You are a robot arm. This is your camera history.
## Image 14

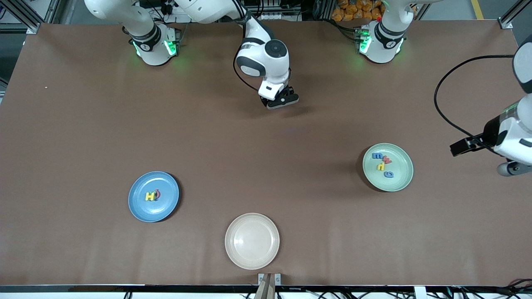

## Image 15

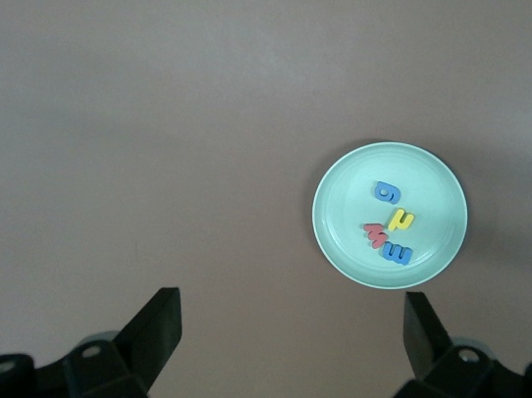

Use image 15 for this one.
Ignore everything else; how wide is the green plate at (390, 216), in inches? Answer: 7.9 inches
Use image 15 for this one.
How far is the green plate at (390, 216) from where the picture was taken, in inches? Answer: 20.4 inches
